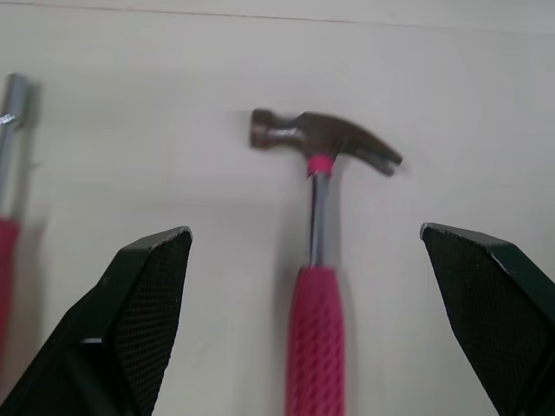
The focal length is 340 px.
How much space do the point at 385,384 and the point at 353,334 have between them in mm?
20

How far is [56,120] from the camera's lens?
0.174 metres

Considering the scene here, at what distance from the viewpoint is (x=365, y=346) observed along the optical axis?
0.132 metres

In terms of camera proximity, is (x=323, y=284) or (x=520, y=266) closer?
(x=520, y=266)

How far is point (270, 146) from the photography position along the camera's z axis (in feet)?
0.562

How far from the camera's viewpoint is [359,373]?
128mm

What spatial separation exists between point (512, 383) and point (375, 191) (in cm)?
10.6

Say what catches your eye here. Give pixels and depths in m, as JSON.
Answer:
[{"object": "hammer", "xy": [314, 329], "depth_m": 0.130}]

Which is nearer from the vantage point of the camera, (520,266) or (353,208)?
(520,266)

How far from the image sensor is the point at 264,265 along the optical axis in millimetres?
146

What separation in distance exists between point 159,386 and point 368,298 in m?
0.090

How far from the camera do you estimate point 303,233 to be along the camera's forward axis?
15.3cm

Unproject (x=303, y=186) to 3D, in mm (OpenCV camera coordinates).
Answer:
(12, -11, 162)

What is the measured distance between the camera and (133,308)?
2.52 inches

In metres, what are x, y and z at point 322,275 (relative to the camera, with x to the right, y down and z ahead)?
(0.018, 0.027, 0.140)

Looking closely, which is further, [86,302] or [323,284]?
[323,284]

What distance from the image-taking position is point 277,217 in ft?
0.510

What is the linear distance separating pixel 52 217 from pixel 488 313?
0.167m
